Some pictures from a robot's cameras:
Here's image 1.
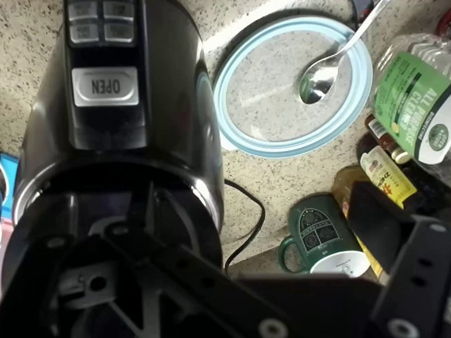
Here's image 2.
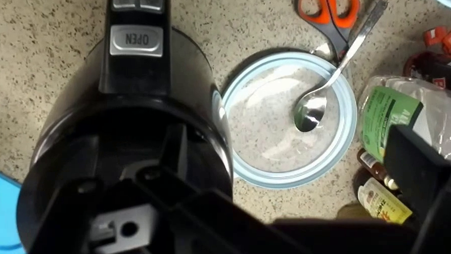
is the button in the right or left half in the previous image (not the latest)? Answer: Left.
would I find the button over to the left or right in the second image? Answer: Left.
